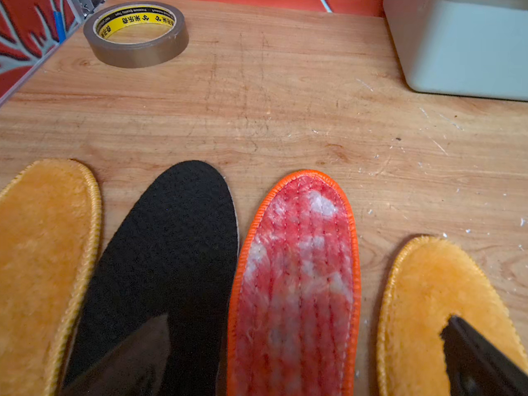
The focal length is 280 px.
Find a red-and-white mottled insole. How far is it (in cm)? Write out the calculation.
Location: (296, 289)
Edges: (231, 296), (359, 305)
Span in the image = √((359 − 231)² + (305 − 296)²) = 128 px
Physical span ≈ 7.2 cm
Distance from the camera = focal length × physical span ÷ span in the image = 280 × 7.2 ÷ 128 = 15.8 cm
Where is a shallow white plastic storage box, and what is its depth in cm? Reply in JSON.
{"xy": [522, 16], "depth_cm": 20.8}
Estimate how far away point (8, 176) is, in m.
0.195
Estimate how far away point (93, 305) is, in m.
0.149
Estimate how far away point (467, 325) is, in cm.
8.6
